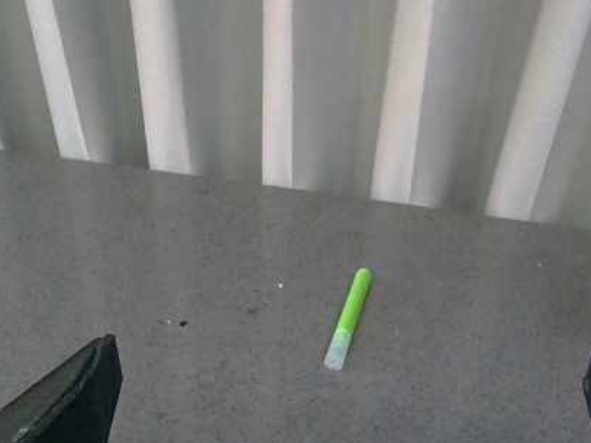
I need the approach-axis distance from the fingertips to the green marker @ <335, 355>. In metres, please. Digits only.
0.289
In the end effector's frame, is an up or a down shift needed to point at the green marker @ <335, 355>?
down
